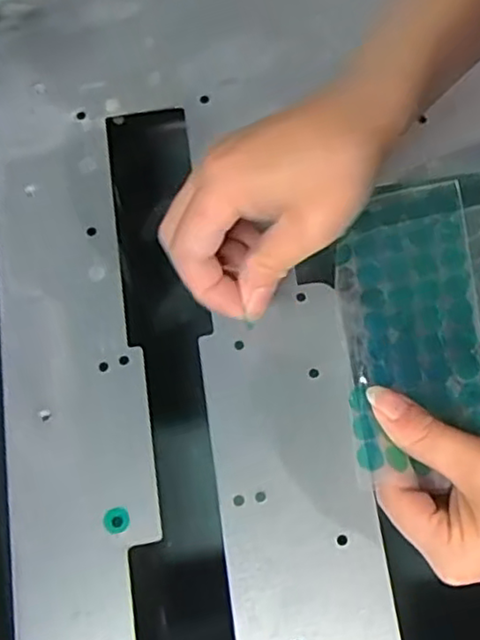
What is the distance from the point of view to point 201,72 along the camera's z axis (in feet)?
1.25

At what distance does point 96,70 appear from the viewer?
15.26 inches

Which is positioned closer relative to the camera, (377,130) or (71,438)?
(377,130)

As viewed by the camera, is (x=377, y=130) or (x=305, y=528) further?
(x=305, y=528)

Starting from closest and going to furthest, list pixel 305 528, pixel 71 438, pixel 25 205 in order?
1. pixel 305 528
2. pixel 71 438
3. pixel 25 205

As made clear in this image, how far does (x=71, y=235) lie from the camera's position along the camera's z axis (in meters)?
0.36

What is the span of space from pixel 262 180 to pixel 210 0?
18.1cm

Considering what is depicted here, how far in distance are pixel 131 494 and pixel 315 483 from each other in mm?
86

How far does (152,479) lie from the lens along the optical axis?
0.31 metres

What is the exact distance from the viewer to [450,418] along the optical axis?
0.27 meters

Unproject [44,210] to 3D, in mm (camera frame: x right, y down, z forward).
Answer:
(-97, -54, 362)

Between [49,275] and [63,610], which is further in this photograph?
[49,275]

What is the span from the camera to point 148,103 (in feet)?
1.24

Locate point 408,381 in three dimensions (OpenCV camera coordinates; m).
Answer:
(0.075, 0.028, 0.280)

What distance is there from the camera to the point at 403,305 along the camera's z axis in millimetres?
297

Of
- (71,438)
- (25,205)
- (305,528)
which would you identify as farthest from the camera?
(25,205)

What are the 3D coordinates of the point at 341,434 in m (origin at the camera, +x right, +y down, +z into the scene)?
(0.050, 0.055, 0.305)

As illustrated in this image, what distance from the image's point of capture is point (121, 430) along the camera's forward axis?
0.32 metres

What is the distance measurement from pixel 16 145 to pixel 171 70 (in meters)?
0.09

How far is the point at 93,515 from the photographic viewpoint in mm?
309

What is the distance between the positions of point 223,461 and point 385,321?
0.10 m

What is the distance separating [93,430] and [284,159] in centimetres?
15.8

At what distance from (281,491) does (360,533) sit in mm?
41
